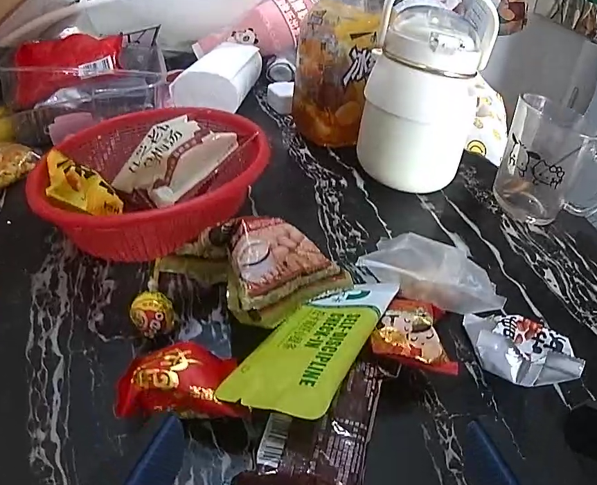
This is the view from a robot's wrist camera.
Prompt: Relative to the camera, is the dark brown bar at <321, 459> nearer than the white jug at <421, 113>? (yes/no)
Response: Yes

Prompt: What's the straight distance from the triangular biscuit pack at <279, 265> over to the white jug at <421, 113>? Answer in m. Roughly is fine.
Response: 0.18

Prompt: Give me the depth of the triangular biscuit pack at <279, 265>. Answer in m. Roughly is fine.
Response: 0.23

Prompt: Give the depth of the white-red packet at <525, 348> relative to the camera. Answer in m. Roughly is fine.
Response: 0.22

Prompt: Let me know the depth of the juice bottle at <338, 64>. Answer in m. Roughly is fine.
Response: 0.37

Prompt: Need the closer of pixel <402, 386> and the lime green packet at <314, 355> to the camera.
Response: lime green packet at <314, 355>

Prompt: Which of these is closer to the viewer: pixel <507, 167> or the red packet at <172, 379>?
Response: red packet at <172, 379>

